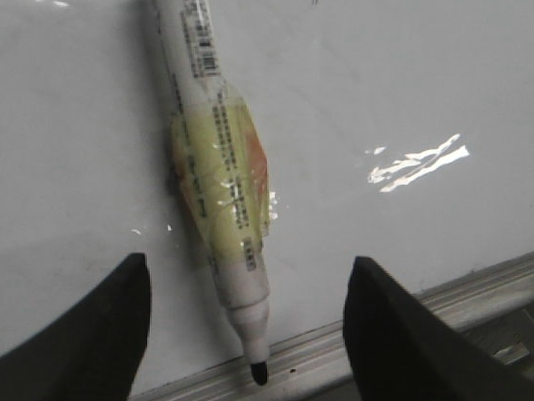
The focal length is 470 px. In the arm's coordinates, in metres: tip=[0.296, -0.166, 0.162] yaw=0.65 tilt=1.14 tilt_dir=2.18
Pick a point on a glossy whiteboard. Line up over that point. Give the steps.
Glossy whiteboard: at (393, 66)
Where the gripper would land: (234, 350)
Offset right in the picture ≈ 0.055 m
Offset up in the picture ≈ 0.097 m
Picture right, in the arm's axes = (cos(yaw), sin(yaw)) = (cos(0.65), sin(0.65)) = (0.796, 0.605)
Picture up, in the arm's axes = (-sin(yaw), cos(yaw)) = (-0.605, 0.796)
Move = offset right * picture right + offset up * picture up = 0.055 * (0.796, 0.605) + 0.097 * (-0.605, 0.796) = (-0.015, 0.110) m
Target = tip + move = (0.296, -0.166) + (-0.015, 0.110) = (0.281, -0.056) m
Length of the move = sqrt((-0.015)^2 + 0.110^2) = 0.111 m
Lined up already (within 0.02 m)? 0.111 >= 0.02, so no
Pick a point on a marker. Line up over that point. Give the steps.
Marker: at (218, 154)
Where the gripper would land: (234, 350)
Offset right in the picture ≈ -0.011 m
Offset up in the picture ≈ 0.036 m
Picture right, in the arm's axes = (cos(yaw), sin(yaw)) = (cos(0.65), sin(0.65)) = (0.796, 0.605)
Picture up, in the arm's axes = (-sin(yaw), cos(yaw)) = (-0.605, 0.796)
Move = offset right * picture right + offset up * picture up = -0.011 * (0.796, 0.605) + 0.036 * (-0.605, 0.796) = (-0.031, 0.022) m
Target = tip + move = (0.296, -0.166) + (-0.031, 0.022) = (0.265, -0.144) m
Length of the move = sqrt((-0.031)^2 + 0.022^2) = 0.038 m
Lined up already (within 0.02 m)? 0.038 >= 0.02, so no
